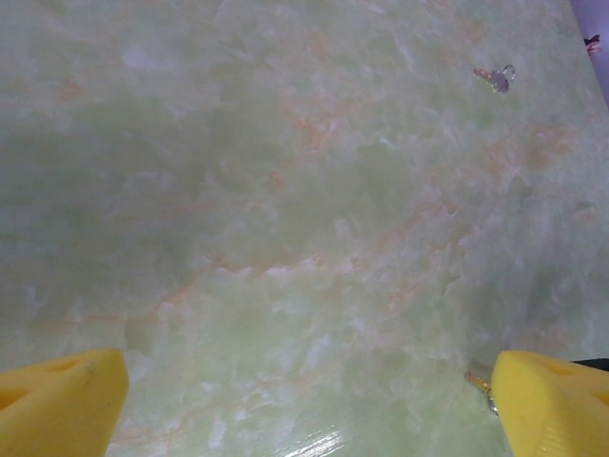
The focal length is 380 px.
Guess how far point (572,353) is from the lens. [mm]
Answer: 360 millimetres
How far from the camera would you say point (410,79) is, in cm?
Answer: 33.3 centimetres
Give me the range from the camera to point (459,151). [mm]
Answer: 343 millimetres
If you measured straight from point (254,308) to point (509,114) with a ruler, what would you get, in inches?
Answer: 13.9 inches
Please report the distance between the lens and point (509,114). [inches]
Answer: 15.8 inches
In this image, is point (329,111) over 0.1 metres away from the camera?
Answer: Yes
